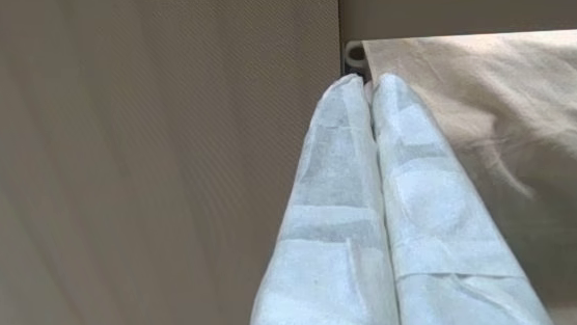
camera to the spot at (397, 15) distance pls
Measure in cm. 41cm.
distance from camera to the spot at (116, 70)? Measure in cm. 42cm.
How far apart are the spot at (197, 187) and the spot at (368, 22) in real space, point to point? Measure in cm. 18cm.
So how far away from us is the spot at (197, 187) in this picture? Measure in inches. 20in.
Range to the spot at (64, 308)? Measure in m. 0.62m.
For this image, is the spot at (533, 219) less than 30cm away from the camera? Nope.
